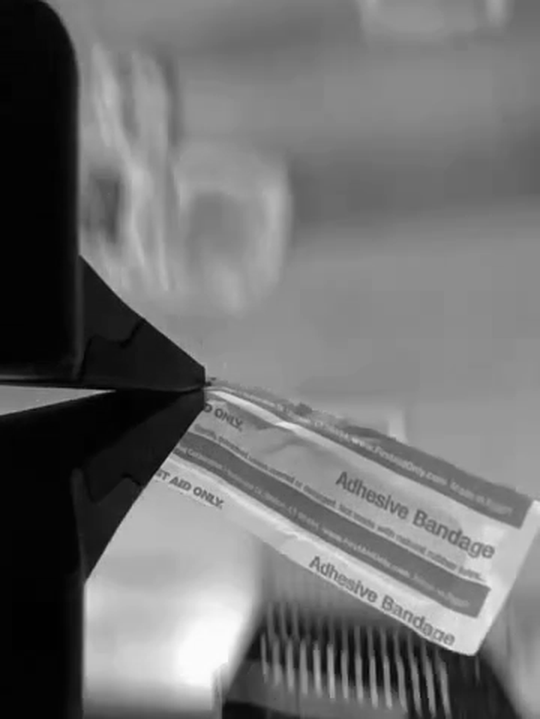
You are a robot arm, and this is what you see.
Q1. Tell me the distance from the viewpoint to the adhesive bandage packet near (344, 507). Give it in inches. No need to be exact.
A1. Around 4 inches.

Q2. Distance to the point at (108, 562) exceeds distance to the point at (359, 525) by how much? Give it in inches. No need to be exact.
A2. Around 7 inches.

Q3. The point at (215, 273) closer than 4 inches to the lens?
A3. No.

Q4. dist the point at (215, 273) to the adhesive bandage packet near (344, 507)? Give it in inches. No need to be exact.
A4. Around 5 inches.

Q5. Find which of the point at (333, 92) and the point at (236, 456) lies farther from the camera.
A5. The point at (333, 92).

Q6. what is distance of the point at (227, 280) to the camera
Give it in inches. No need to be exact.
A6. Around 8 inches.

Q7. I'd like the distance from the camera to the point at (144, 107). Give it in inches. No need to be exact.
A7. Around 8 inches.

